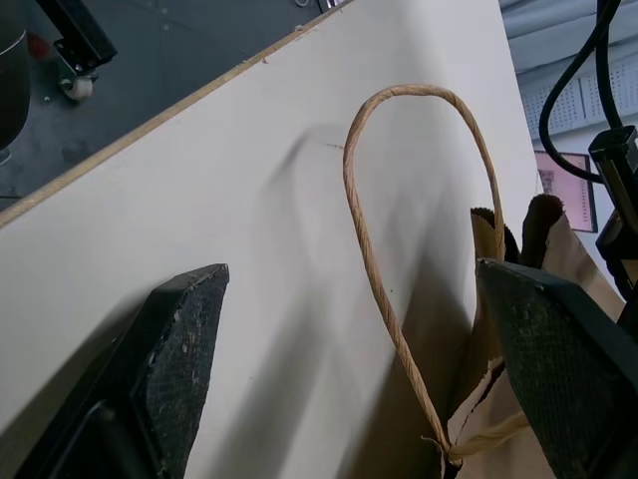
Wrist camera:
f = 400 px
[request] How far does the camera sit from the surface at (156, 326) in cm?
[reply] approximately 6.8 centimeters
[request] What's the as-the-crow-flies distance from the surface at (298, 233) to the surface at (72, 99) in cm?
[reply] approximately 91.4 centimeters
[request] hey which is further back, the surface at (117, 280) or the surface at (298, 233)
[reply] the surface at (298, 233)
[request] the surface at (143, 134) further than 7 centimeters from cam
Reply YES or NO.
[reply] YES
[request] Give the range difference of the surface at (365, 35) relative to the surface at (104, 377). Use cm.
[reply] approximately 14.2 centimeters
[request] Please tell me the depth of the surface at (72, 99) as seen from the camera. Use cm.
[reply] approximately 83.4 centimeters
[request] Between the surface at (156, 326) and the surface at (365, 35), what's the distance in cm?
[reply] approximately 18.8 centimeters
